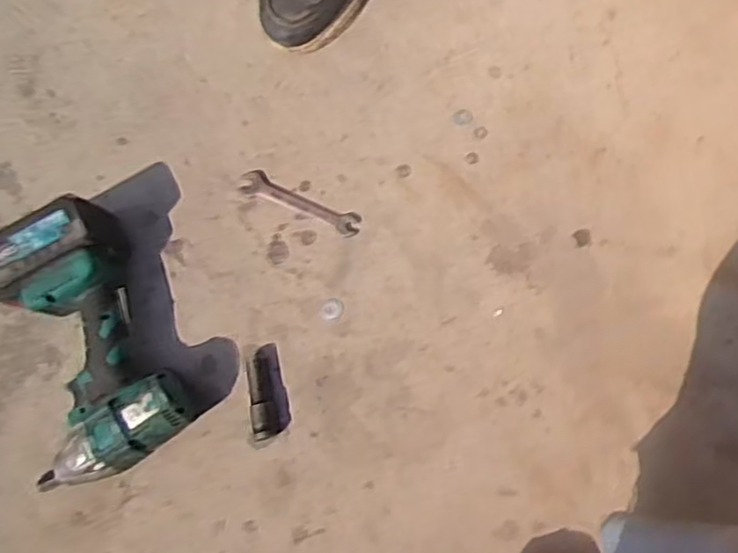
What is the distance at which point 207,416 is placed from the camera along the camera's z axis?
68.8 centimetres

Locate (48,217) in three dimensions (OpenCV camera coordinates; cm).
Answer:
(-27.3, -5.4, 66.2)

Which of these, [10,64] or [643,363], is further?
[10,64]

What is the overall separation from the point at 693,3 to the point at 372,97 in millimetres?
374

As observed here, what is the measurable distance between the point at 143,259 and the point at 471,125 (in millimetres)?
349

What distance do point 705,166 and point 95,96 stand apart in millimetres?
637

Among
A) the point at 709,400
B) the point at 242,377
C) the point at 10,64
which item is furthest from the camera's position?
the point at 10,64

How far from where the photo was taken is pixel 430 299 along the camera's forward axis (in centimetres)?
68.3

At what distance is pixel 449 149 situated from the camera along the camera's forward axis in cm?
71.6

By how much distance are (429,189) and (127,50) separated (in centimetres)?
35.5

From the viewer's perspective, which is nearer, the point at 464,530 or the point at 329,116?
the point at 464,530

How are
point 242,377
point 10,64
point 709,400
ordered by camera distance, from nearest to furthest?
point 709,400, point 242,377, point 10,64

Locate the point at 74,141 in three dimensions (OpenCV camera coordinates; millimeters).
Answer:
(-290, -137, 753)

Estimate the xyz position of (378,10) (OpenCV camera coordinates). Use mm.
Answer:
(12, -293, 764)

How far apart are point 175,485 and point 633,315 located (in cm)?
44.9

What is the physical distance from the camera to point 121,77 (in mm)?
769

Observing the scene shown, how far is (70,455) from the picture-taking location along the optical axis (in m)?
0.629

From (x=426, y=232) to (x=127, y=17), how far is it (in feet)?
1.313

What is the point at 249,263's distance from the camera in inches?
28.06

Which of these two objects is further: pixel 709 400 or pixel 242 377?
pixel 242 377

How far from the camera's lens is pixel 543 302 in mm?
667

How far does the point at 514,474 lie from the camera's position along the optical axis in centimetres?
63.7

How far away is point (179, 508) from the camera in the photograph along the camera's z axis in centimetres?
68.8
